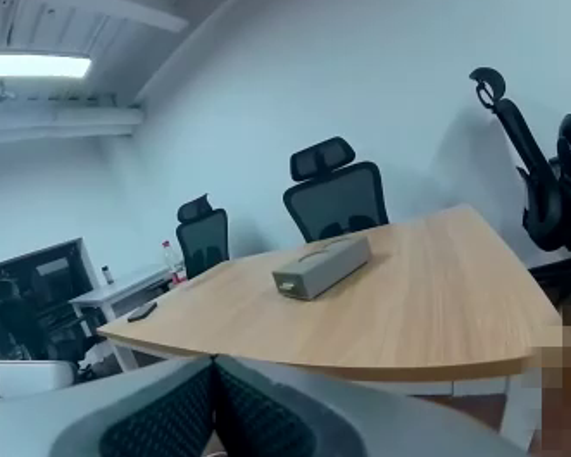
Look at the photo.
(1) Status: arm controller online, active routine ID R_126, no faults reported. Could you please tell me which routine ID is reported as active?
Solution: The active routine ID is R_126.
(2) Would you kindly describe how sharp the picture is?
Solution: The picture is somewhat soft and low in detail, though the main furniture is still easy to recognise.
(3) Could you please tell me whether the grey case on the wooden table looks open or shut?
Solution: It looks shut.
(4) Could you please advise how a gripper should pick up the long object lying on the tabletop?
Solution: Please grip it gently across its narrower width near the middle, and lift it straight up so that it stays level.
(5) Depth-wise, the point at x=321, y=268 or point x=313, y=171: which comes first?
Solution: The point at x=321, y=268.
